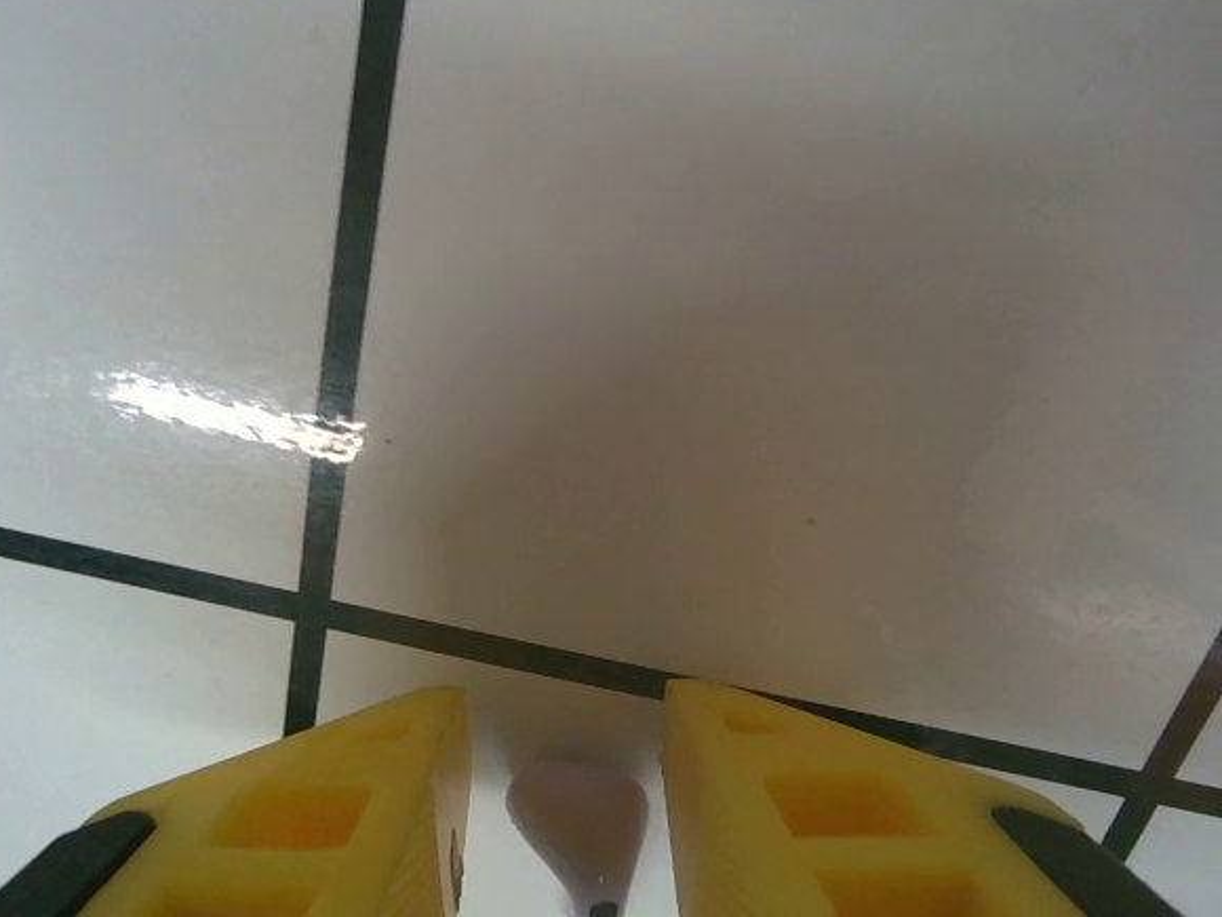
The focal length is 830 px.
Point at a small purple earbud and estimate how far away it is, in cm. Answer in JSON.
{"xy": [576, 821], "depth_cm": 9.3}
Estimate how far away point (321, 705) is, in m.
0.101
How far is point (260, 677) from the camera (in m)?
0.101
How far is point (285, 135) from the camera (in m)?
0.079
